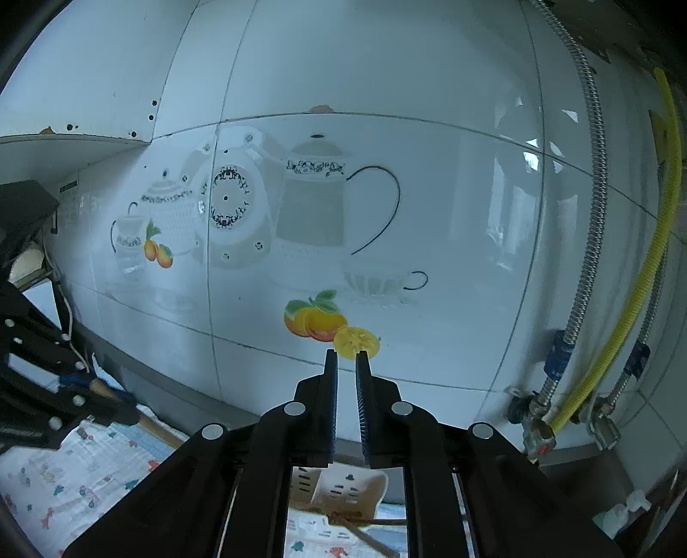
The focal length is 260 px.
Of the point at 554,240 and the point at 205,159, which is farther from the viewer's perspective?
the point at 205,159

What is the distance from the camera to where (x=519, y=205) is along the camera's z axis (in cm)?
19.0

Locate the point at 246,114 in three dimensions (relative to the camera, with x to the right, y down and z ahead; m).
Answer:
(-0.099, -0.182, 0.214)

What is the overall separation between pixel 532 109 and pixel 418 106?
0.387 ft

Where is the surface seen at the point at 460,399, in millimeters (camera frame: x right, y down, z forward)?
(129, 118, 253)

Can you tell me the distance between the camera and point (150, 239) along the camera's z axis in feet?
0.917

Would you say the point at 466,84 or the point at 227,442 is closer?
the point at 227,442

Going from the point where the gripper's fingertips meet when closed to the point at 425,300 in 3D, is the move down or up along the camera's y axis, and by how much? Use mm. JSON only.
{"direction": "up", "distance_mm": 29}

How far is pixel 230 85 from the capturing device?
206 millimetres

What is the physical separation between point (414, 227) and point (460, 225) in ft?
0.135

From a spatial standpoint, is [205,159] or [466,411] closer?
[205,159]

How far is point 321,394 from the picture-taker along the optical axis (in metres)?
0.088

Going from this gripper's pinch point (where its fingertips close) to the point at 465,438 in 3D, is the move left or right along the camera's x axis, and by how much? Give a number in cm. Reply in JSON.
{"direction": "right", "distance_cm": 3.6}

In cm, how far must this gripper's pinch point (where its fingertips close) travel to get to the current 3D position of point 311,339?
14.2

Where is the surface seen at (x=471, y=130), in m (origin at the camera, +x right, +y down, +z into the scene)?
(0.113, -0.142, 0.181)

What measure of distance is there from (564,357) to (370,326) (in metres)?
0.199

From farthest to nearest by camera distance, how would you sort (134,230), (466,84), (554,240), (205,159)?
(134,230)
(205,159)
(554,240)
(466,84)

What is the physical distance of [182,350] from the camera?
318 millimetres

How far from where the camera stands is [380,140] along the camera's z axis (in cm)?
20.1

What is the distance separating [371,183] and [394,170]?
0.024 metres

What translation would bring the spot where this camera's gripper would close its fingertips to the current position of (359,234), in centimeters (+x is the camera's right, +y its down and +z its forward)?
(1.4, -8.7, 9.9)

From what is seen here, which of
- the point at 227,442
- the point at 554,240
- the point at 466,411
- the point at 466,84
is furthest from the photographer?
the point at 466,411

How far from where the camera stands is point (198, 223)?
0.846ft

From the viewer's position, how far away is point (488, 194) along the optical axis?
0.637ft

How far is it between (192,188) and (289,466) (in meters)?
0.294

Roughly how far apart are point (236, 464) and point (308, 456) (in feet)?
0.073

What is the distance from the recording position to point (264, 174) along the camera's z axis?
0.752 feet
